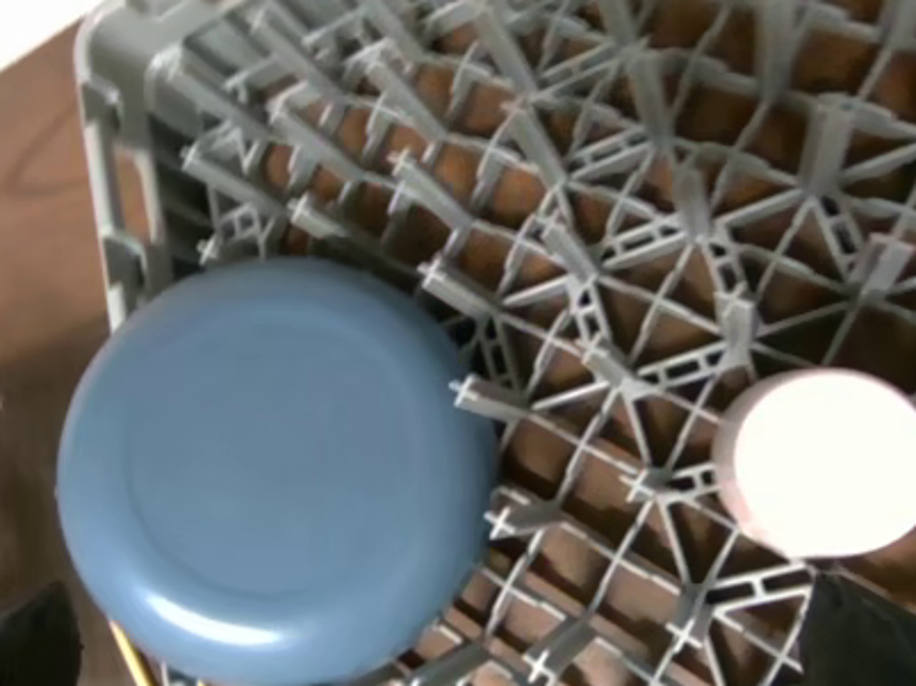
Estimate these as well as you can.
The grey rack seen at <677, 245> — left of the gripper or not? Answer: nope
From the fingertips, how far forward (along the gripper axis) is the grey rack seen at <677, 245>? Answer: 271 millimetres
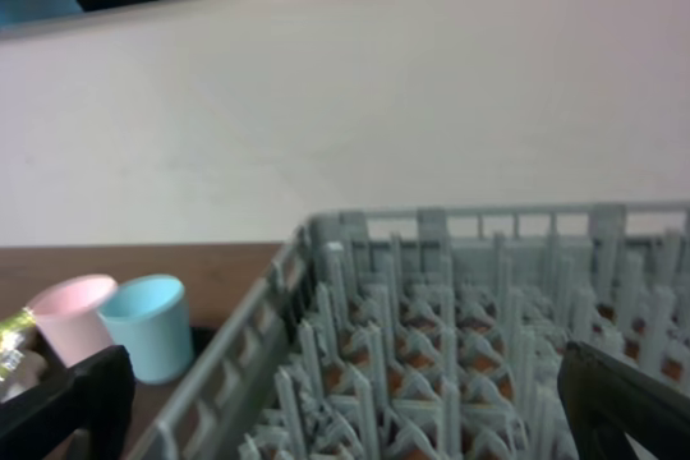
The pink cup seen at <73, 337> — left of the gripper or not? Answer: yep
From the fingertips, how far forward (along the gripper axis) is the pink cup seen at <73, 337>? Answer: 232 millimetres
